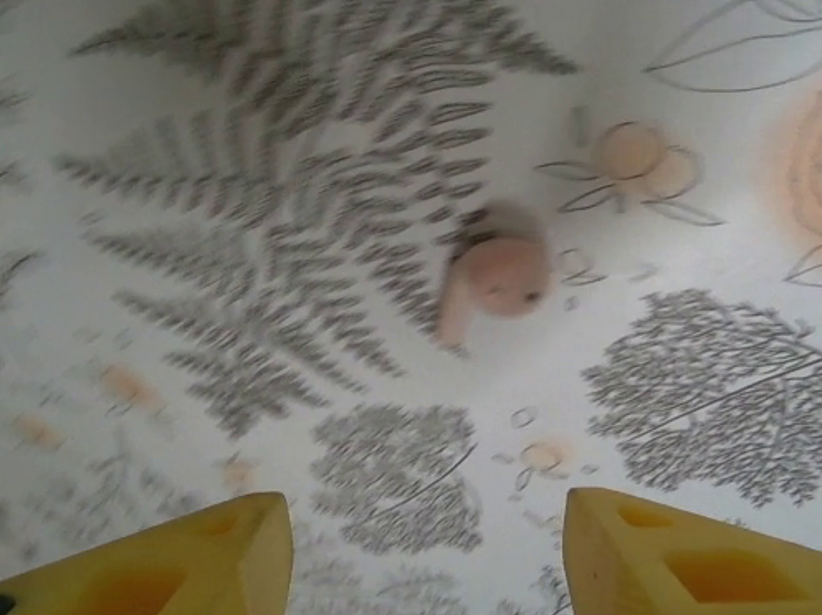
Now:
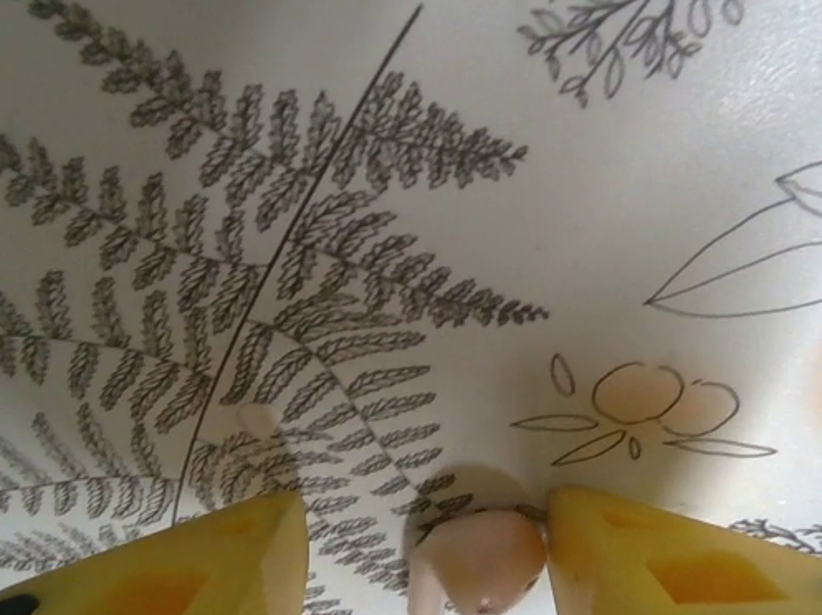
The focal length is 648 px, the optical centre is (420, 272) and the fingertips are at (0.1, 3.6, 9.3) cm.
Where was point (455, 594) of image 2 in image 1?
[475, 319]
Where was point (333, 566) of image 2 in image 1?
[377, 292]
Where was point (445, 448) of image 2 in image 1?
[486, 183]
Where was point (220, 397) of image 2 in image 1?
[336, 113]
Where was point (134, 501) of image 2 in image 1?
[245, 205]
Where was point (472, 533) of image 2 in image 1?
[499, 254]
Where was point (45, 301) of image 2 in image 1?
[238, 11]
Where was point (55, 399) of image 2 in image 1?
[216, 100]
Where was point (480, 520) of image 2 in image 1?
[506, 244]
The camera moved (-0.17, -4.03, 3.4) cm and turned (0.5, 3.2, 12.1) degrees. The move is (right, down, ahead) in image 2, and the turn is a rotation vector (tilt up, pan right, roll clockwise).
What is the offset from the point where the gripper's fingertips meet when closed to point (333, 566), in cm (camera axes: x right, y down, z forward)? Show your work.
In image 1: (377, 292)
Lens distortion: small
Without the rotation = (377, 292) rotated by (-0.5, -3.2, -12.1) degrees = (347, 310)
Shift in y = 310 - 566 = -256 px
Pixels from centre = 310 - 272 = 38 px
Depth = (focal length * move down - pixels from centre * move ahead) / shift = (648 * (-4.03) - 38 * 3.4) / (-256) = (-2611.44 - 129.2) / (-256) = -2740.64 / (-256) = 10.7 cm
Right of the camera = (x - centre x) * depth / focal length = (333 - 420) * 10.7 / 648 = -1.4 cm
Down from the camera = (y - centre y) * depth / focal length = (566 - 272) * 10.7 / 648 = 4.9 cm
From the fingertips = (right, down, depth) - fingertips = (-1.4, 4.9, 10.7) - (0.1, 3.6, 9.3) = (-1.5, 1.3, 1.4) cm
Between the fingers? maybe
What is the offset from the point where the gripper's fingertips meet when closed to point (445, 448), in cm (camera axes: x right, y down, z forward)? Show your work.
In image 1: (486, 183)
Lens distortion: small
Without the rotation = (486, 183) rotated by (-0.5, -3.2, -12.1) degrees = (430, 181)
Shift in y = 181 - 448 = -267 px
Pixels from centre = 181 - 272 = -91 px
Depth = (focal length * move down - pixels from centre * move ahead) / shift = (648 * (-4.03) - (-91) * 3.4) / (-267) = (-2611.44 - (-309.4)) / (-267) = -2302.04 / (-267) = 8.6 cm
Right of the camera = (x - centre x) * depth / focal length = (445 - 420) * 8.6 / 648 = 0.3 cm
Down from the camera = (y - centre y) * depth / focal length = (448 - 272) * 8.6 / 648 = 2.3 cm
From the fingertips = (right, down, depth) - fingertips = (0.3, 2.3, 8.6) - (0.1, 3.6, 9.3) = (0.2, -1.3, -0.7) cm
Between the fingers? maybe
